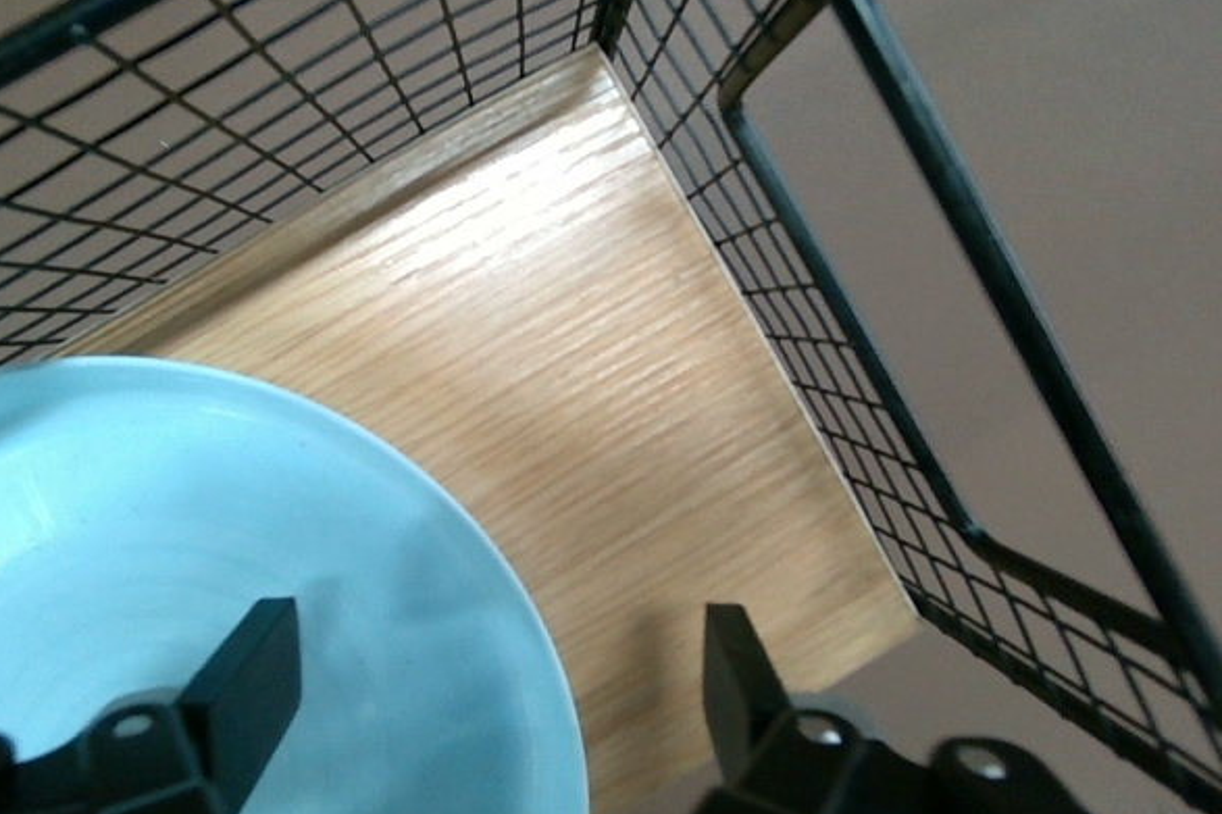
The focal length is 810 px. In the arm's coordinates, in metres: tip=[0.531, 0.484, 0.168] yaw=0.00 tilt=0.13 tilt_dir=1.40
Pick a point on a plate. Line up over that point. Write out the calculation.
Plate: pixel (94, 513)
Spot straight below the gripper: (508, 633)
Gap right in the image ≈ -0.086 m
Gap up in the image ≈ 0.025 m
Image right, in the arm's axes = (cos(yaw), sin(yaw)) = (cos(0.00), sin(0.00)) = (1.000, 0.000)
Image up, in the arm's axes = (-sin(yaw), cos(yaw)) = (0.000, 1.000)
Move = gap right × image right + gap up × image up = -0.086 × (1.000, 0.000) + 0.025 × (0.000, 1.000) = (-0.086, 0.025) m
Target = tip + move = (0.531, 0.484) + (-0.086, 0.025) = (0.445, 0.509) m
Distance to move = √((-0.086)² + 0.025²) = 0.090 m
Already lined up (within 0.02 m)? 0.090 ≥ 0.02, so no
